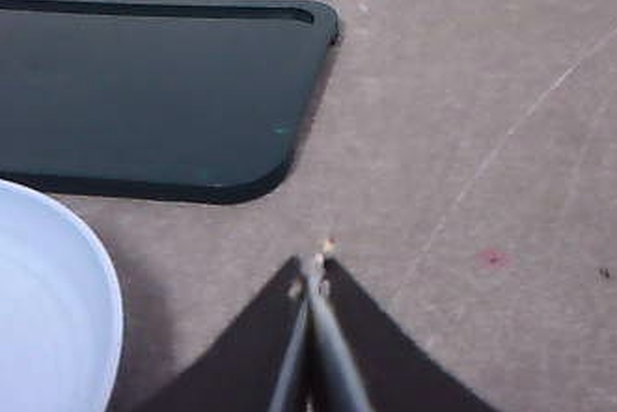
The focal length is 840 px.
(1) How far should the hand move laterally to line up with the tray at pixel (56,92) (cm)?
Solution: Left 12.0 cm.
(2) Along the gripper's axis, how far is the tray at pixel (56,92) ahead of the jaws (cm)?
Solution: 26.2 cm.
